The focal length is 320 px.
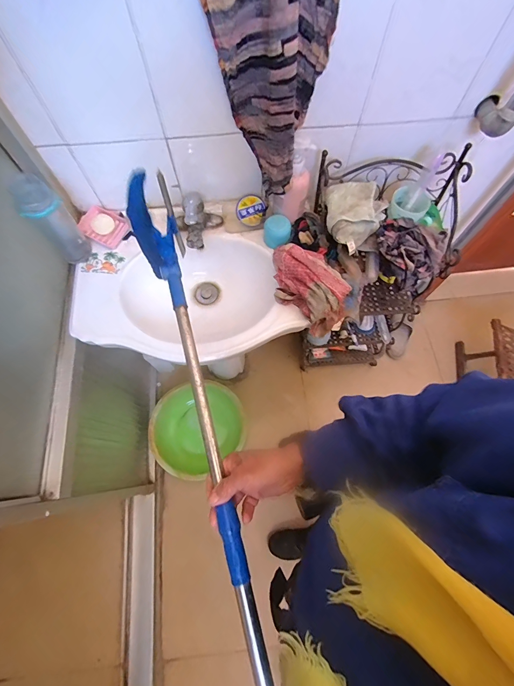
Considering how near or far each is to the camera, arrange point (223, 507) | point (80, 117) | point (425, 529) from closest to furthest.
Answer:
1. point (425, 529)
2. point (223, 507)
3. point (80, 117)

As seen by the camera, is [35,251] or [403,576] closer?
[403,576]

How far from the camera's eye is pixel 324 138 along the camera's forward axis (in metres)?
0.696

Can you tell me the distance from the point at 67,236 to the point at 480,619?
84.5 centimetres

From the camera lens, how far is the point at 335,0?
46.5 cm

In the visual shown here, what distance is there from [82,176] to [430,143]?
0.806m

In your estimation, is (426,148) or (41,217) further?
(426,148)

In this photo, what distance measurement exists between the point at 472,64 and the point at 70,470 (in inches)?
45.21

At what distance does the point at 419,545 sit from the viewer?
0.192 m

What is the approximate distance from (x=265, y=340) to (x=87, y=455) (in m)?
0.532

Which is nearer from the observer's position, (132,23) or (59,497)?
(132,23)

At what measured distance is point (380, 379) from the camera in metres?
1.376

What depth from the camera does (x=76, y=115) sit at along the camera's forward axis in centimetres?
61.6

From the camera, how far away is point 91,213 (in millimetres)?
801

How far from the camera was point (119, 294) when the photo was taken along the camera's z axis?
2.457 ft

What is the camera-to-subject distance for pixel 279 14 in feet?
1.475

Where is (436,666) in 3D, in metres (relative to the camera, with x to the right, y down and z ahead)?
(0.089, 0.161, 0.159)

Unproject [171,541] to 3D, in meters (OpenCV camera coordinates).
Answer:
(-0.313, 0.724, 1.168)

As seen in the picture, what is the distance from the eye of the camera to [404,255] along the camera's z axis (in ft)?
2.275

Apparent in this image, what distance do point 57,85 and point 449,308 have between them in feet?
4.977

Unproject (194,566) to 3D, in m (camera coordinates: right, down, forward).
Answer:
(-0.229, 0.821, 1.181)

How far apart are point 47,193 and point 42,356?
33.4 centimetres

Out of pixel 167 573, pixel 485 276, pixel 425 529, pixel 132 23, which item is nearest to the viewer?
pixel 425 529
